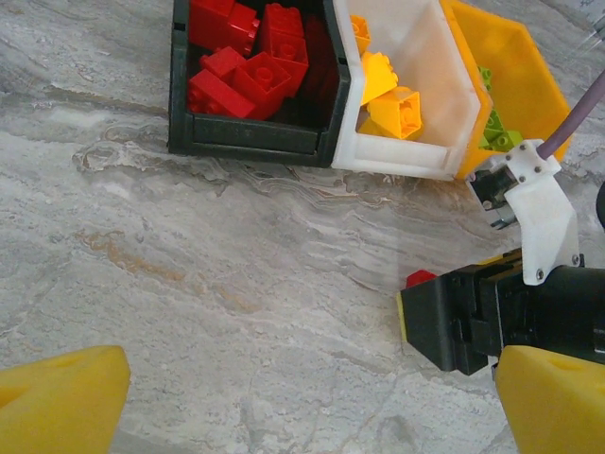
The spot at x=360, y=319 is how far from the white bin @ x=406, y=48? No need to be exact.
289 mm.
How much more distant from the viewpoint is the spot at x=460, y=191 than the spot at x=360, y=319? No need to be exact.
97 mm.
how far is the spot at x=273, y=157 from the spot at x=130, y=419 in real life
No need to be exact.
187 mm.
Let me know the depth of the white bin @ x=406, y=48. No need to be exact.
389 mm.
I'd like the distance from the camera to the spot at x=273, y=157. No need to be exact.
274 mm.
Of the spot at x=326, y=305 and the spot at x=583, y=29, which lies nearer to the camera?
The spot at x=326, y=305.
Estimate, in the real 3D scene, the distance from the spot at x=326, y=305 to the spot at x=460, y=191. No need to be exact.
197 mm.
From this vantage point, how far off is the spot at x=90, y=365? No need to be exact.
79 mm.
